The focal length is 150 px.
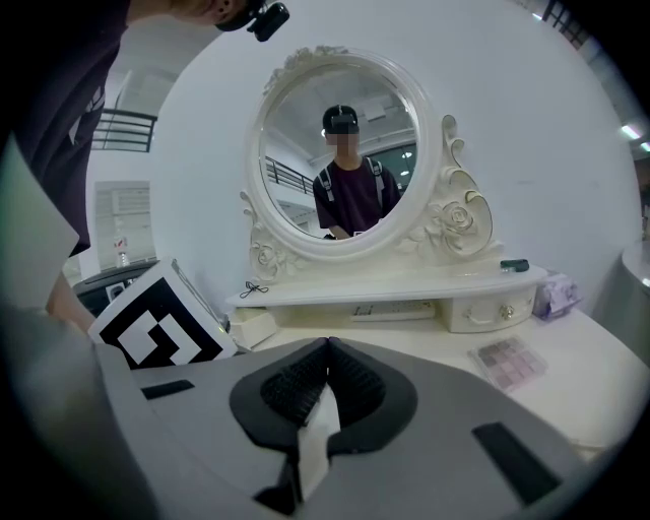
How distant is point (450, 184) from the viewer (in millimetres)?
246

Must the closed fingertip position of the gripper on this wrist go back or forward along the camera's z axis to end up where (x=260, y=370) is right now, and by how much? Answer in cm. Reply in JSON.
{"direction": "back", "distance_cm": 4.7}

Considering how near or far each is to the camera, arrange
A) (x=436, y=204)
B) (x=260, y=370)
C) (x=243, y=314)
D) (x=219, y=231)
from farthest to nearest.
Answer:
(x=219, y=231) > (x=243, y=314) > (x=436, y=204) > (x=260, y=370)

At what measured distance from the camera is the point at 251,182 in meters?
0.42

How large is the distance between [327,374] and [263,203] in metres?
0.45

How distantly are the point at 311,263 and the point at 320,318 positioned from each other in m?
0.15

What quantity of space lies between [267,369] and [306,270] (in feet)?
1.21

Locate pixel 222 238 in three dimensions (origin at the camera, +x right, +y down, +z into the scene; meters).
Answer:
(-0.474, -0.110, 0.598)

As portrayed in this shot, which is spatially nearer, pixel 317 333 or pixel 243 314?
pixel 317 333

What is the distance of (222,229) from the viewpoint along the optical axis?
0.58m

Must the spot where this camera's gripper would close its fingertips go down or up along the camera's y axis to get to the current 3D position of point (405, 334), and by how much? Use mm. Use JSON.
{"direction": "down", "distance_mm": 80}

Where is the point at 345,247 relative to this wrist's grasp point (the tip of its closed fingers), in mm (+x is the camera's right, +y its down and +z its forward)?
(45, -89, 246)

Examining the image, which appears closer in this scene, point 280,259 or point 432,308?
point 432,308

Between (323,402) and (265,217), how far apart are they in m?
0.45

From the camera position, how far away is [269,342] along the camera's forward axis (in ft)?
1.04

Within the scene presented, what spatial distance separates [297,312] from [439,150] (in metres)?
0.53

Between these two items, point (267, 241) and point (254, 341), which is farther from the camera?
point (267, 241)

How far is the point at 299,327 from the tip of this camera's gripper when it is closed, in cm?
29.1

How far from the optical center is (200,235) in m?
0.66

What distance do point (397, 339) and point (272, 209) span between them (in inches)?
17.56

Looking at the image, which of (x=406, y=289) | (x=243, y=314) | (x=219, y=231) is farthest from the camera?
(x=219, y=231)

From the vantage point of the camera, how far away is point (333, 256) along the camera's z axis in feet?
1.22

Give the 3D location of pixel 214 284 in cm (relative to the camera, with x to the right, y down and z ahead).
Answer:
(-62.0, 11.9, 71.3)

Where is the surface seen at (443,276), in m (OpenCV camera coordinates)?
(0.213, 0.026, 0.250)

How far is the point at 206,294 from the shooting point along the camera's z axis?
0.78 m

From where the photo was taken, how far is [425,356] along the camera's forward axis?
0.19 m

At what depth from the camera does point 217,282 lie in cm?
69.6
